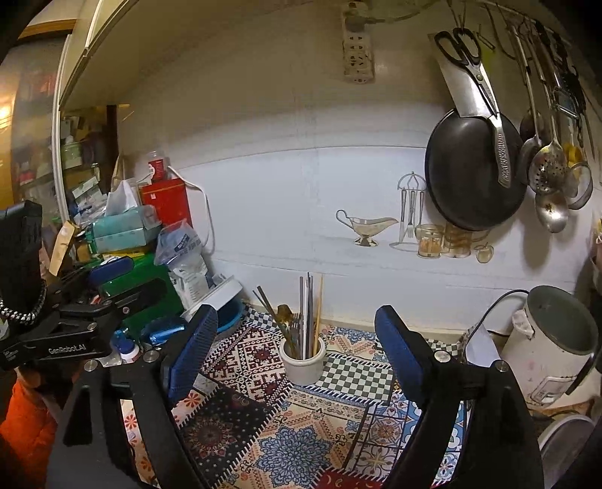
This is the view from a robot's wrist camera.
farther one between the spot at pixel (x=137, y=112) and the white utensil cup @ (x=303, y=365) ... The spot at pixel (x=137, y=112)
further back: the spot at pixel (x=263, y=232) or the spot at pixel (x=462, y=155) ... The spot at pixel (x=263, y=232)
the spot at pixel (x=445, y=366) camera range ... 2.6 in
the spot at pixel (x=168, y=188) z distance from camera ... 23.7 in
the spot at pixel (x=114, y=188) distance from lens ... 25.1 in
